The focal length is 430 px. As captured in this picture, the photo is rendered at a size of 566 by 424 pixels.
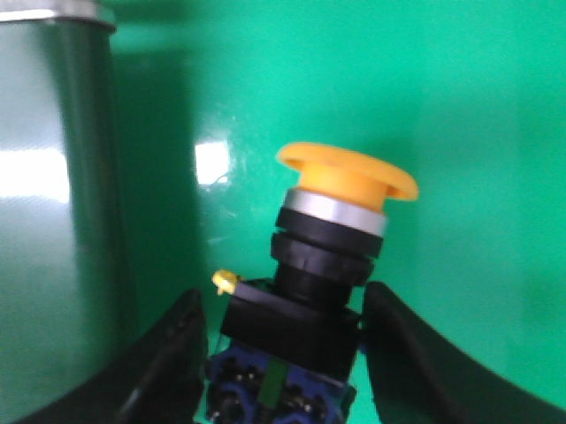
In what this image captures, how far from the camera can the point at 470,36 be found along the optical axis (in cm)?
18.0

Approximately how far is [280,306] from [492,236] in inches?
4.92

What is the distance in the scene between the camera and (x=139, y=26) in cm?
17.1

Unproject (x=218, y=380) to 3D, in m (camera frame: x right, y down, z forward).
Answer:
(-0.014, 0.041, 0.101)

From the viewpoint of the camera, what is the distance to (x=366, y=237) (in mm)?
104

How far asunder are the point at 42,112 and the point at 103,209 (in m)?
0.030

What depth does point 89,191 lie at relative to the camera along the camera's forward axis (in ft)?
0.394

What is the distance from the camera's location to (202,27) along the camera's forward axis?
173 mm

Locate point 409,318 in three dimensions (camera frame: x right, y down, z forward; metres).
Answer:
(0.028, 0.025, 0.093)

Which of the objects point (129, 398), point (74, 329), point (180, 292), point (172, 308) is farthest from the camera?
point (180, 292)

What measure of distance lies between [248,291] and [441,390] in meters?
0.049

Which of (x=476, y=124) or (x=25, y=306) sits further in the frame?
(x=476, y=124)

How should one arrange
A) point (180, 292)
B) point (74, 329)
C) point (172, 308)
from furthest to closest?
point (180, 292) > point (74, 329) > point (172, 308)

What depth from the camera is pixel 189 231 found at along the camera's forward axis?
17.8 cm

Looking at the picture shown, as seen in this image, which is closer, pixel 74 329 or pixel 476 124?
pixel 74 329

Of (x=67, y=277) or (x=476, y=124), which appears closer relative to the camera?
(x=67, y=277)

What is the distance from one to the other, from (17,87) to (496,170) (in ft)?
0.575

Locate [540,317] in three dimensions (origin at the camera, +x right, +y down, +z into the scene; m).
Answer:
(0.114, 0.051, 0.191)

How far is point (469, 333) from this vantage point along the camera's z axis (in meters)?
0.191

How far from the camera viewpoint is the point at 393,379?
0.091 m

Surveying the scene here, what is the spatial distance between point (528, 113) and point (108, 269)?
0.565 ft

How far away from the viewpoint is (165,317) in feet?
0.319

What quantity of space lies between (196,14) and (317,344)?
13.6 centimetres
